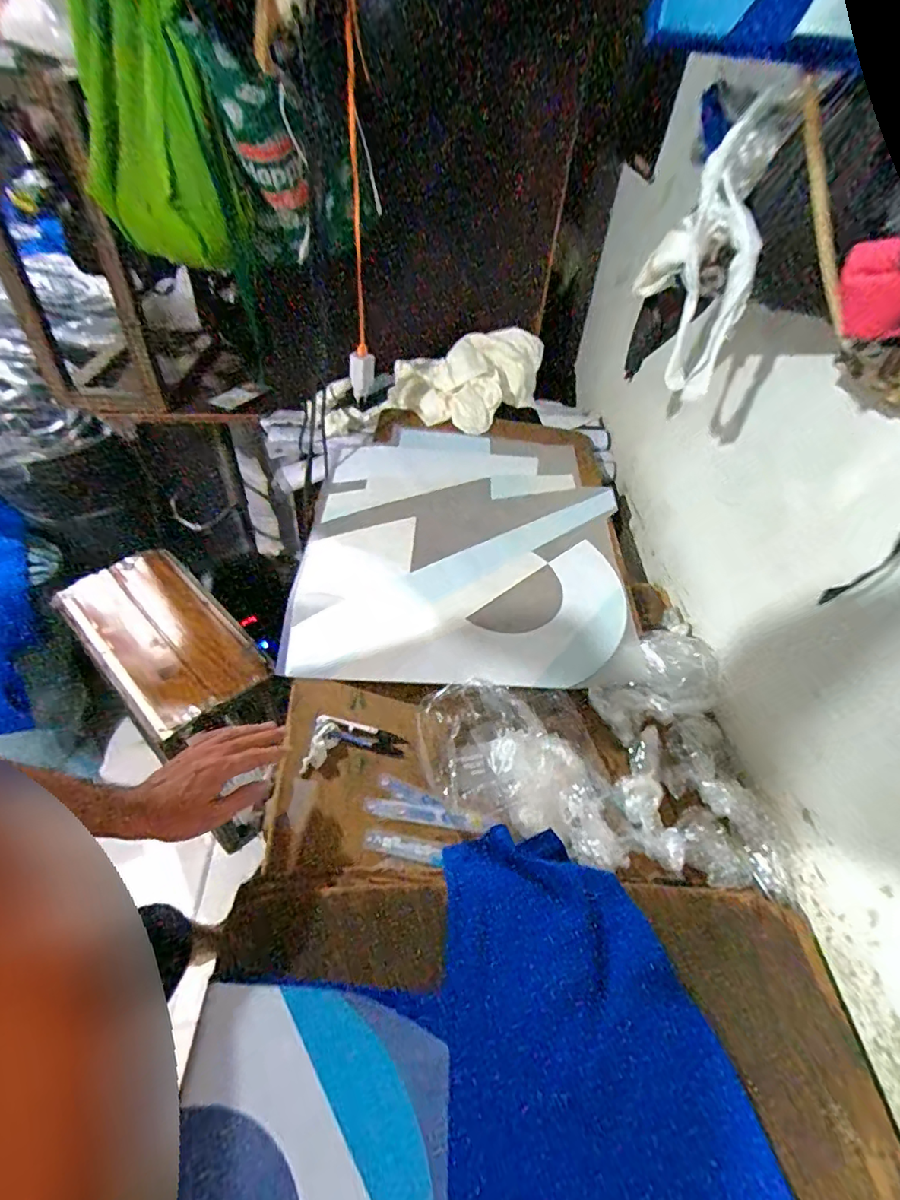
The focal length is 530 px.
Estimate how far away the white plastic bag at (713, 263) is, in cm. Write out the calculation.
Endpoints: (800, 89), (663, 379)
True span ≈ 32.3 cm
Span in the image = sqrt((800 - 663)^2 + (379 - 89)^2) = 321 px
Distance = focal length * true span / span in the image = 530 * 32.3 / 321 = 53.3 cm
